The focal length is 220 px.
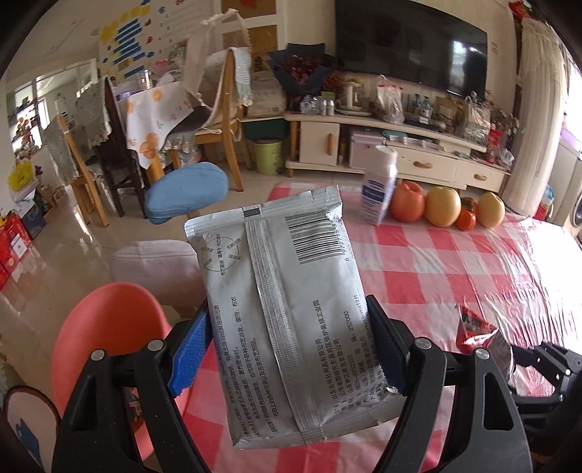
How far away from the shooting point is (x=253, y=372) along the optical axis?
0.277ft

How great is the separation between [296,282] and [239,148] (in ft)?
5.522

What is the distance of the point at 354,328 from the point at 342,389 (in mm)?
30

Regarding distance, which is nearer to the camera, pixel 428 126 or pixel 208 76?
pixel 208 76

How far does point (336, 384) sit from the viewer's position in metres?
0.083

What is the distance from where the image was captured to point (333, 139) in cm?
127.6

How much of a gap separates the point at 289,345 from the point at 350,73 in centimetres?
166.0

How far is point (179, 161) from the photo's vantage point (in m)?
1.264

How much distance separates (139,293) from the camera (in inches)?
8.31

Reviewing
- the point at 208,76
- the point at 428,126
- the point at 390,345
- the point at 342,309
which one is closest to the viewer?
the point at 390,345

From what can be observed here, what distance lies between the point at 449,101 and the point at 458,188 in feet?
2.181

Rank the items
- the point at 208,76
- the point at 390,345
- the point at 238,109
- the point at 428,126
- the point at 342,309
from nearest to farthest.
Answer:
the point at 390,345 → the point at 342,309 → the point at 208,76 → the point at 428,126 → the point at 238,109

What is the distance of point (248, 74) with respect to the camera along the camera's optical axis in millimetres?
1067

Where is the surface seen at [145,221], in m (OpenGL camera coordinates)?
(-0.934, 0.124, -1.197)

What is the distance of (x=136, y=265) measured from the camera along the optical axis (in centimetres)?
32.0

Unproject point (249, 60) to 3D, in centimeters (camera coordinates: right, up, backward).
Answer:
(-27.7, 116.5, -108.1)

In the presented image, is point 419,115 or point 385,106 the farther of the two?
point 419,115

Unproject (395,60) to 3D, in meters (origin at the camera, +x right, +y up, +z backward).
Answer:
(0.699, 1.219, -1.029)

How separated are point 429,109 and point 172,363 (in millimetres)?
1782

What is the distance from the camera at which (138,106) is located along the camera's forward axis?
30.94 inches

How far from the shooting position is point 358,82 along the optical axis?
118.9 cm

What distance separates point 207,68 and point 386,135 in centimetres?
122.4
